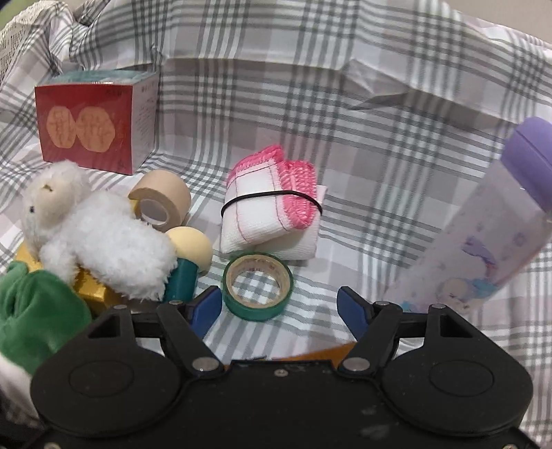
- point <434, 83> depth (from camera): 0.160 meters.
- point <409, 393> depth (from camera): 0.042 meters.
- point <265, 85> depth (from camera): 0.205 meters.
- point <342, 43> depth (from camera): 0.171 meters.
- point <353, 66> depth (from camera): 0.177 meters.
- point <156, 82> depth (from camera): 0.214 meters.
